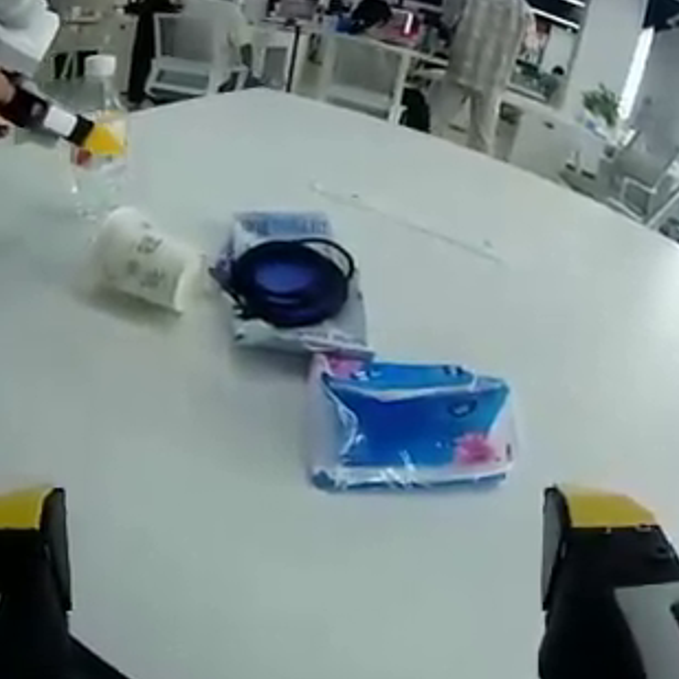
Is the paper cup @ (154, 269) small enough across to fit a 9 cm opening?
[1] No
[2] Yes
2
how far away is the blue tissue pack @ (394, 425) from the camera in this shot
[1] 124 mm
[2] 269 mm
2
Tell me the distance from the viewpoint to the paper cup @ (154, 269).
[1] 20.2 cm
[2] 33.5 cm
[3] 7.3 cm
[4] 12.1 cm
2
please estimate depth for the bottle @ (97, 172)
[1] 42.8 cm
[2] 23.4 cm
1
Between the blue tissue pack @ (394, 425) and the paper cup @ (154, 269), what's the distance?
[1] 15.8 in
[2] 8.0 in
2
